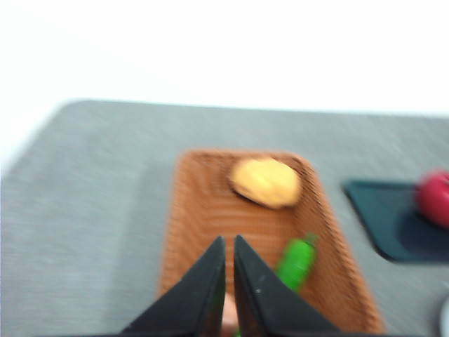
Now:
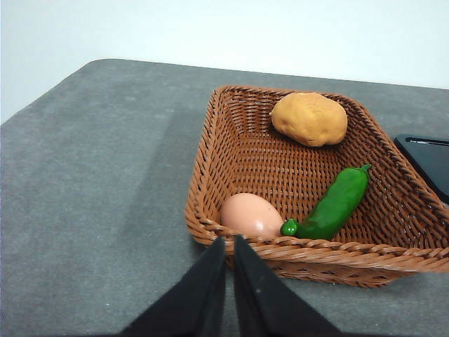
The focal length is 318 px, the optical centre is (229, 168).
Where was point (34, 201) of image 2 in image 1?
[25, 294]
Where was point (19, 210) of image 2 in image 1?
[12, 305]
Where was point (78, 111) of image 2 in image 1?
[54, 176]
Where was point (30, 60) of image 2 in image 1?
out of view
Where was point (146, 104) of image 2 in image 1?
[119, 161]
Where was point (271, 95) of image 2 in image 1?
[233, 159]
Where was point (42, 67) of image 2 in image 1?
[12, 111]
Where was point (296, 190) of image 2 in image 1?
hidden
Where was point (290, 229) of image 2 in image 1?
hidden
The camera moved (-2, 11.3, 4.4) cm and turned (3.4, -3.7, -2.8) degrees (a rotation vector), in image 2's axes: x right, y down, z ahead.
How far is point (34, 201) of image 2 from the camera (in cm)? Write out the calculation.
In image 1: (25, 294)
Lens distortion: small
With the camera's turn undone = (25, 294) rotated by (-3.4, 3.7, 2.8) degrees = (42, 301)
Shift in y = 301 − 201 = 100 px
Pixels from centre = 301 − 168 = 133 px
Depth = (focal length × move down − pixels from centre × move ahead) ÷ shift = (318 × 11.3 − 133 × 4.4) ÷ 100 = (3593.4 − 585.2) ÷ 100 = 3008.2 ÷ 100 = 30.1 cm
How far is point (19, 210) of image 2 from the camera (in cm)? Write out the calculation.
In image 1: (12, 305)
Lens distortion: small
With the camera's turn undone = (12, 305) rotated by (-3.4, 3.7, 2.8) degrees = (29, 311)
Shift in y = 311 − 210 = 101 px
Pixels from centre = 311 − 168 = 143 px
Depth = (focal length × move down − pixels from centre × move ahead) ÷ shift = (318 × 11.3 − 143 × 4.4) ÷ 101 = (3593.4 − 629.2) ÷ 101 = 2964.2 ÷ 101 = 29.3 cm
